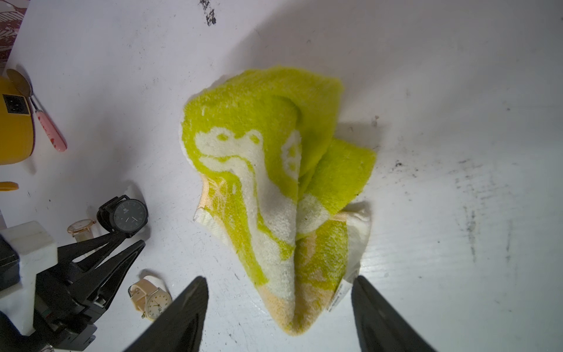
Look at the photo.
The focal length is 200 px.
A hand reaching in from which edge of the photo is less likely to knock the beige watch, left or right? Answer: right
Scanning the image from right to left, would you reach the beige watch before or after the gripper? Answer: after
